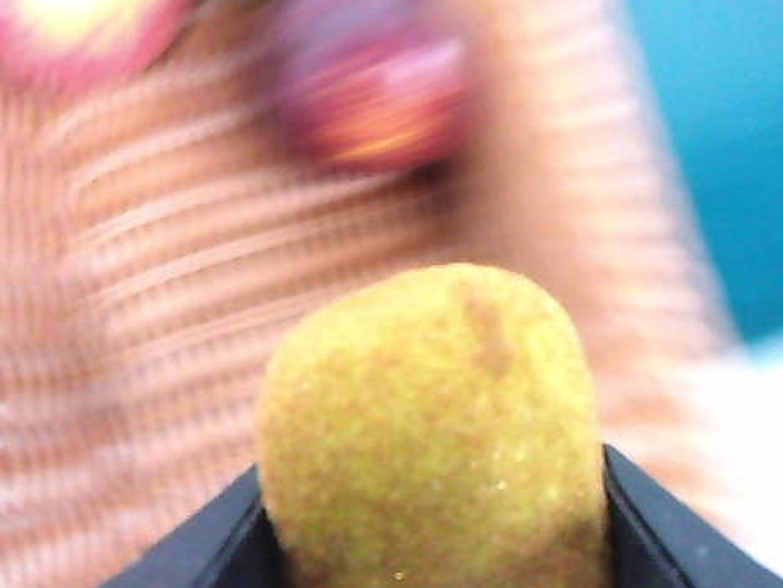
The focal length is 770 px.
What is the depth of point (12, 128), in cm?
23.6
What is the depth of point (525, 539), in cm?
9.3
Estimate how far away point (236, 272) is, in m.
0.25
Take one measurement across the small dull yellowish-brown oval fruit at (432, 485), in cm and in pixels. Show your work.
Real size ≈ 4.4 cm
Opposite edges: (265, 502), (600, 469)
Size in the image = √((600 − 265)² + (502 − 469)²) = 337 px
